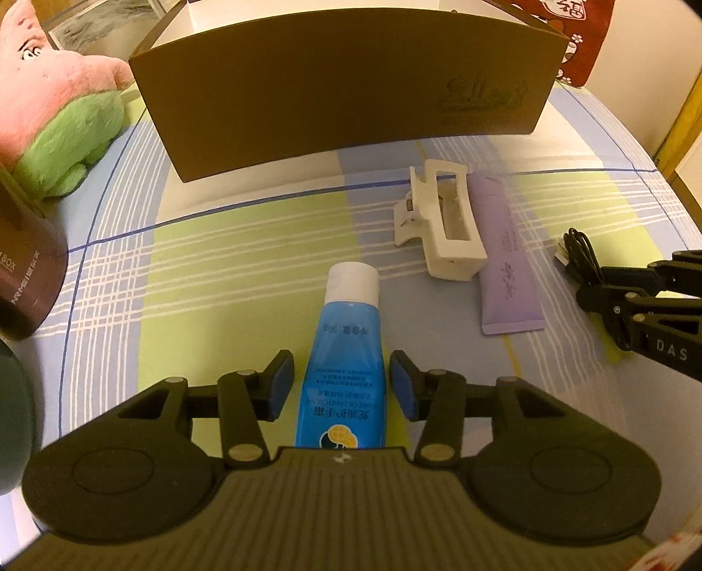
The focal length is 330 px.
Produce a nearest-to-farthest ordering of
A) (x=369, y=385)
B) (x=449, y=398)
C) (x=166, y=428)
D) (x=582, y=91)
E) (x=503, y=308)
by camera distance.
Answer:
1. (x=166, y=428)
2. (x=449, y=398)
3. (x=369, y=385)
4. (x=503, y=308)
5. (x=582, y=91)

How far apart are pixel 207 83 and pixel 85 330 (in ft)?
0.606

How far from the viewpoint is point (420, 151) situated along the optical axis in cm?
25.0

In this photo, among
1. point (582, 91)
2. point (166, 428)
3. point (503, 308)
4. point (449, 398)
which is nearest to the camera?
point (166, 428)

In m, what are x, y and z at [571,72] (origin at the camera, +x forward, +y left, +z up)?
(0.328, -0.347, 0.315)

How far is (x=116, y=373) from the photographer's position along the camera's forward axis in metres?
0.161

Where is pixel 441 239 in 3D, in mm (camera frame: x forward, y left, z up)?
(176, -55, 23)

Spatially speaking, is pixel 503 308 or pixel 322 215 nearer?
pixel 503 308

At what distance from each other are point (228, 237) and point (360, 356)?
126 mm

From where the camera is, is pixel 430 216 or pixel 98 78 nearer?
pixel 430 216

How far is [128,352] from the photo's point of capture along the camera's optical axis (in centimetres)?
16.8

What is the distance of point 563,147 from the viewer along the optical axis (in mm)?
265

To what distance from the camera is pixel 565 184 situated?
9.39 inches

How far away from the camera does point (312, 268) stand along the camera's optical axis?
0.197 meters

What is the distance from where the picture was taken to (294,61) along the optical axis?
0.171 meters

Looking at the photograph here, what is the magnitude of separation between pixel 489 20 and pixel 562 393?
25.0cm

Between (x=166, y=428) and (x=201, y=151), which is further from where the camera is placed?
(x=201, y=151)

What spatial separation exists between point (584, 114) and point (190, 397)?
50.7cm

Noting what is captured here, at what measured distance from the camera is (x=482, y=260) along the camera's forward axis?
17.2 centimetres

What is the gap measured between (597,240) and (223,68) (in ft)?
0.999

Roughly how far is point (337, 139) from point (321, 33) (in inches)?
3.64

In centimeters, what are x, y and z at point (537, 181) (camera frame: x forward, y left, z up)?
(23.8, -16.9, 8.5)

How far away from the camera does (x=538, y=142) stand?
26.6cm
